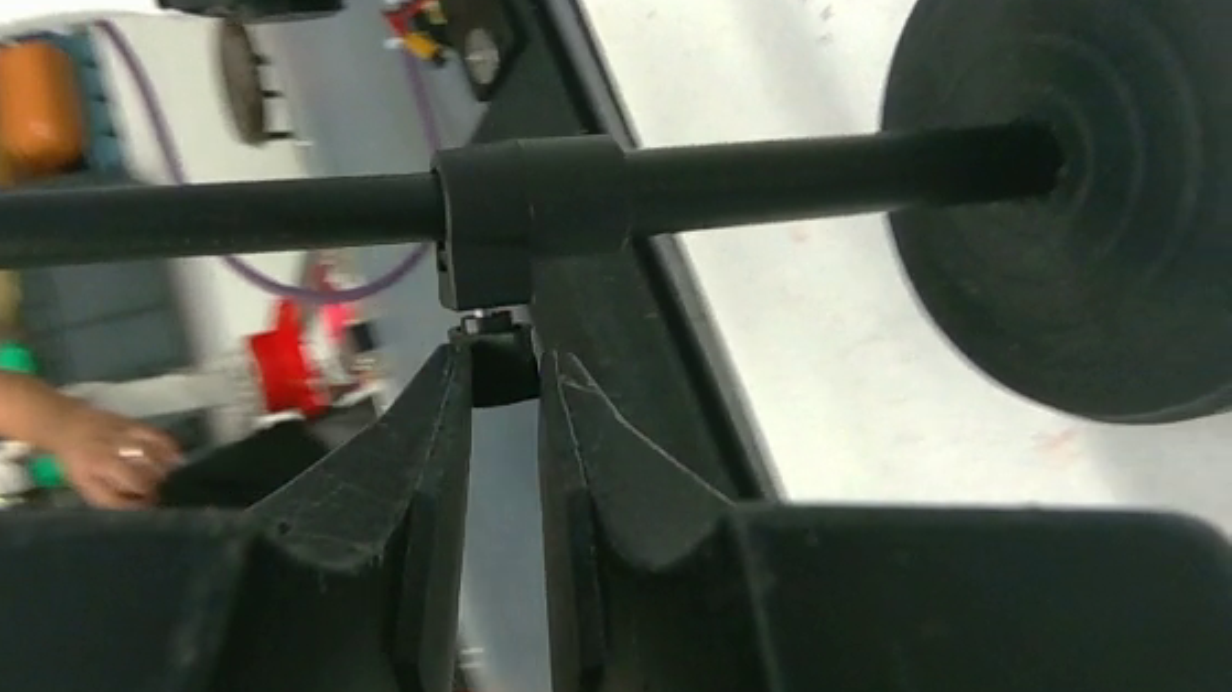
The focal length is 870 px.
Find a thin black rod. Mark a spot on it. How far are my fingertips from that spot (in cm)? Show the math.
Where the fingertips would meet: pixel (505, 370), depth ~ 14.9 cm
Thin black rod: pixel (719, 186), depth ~ 15.0 cm
Forward = object depth - fingertip depth = 15.0 - 14.9 = 0.1 cm
Right of the fingertips ~ 3.7 cm
Down from the fingertips ~ -3.2 cm
Total distance = sqrt(forward**2 + right**2 + down**2) = sqrt(0.1**2 + 3.7**2 + (-3.2)**2) = 4.9 cm
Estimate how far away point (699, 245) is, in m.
0.351
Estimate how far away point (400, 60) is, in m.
0.621
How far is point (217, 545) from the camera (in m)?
0.034
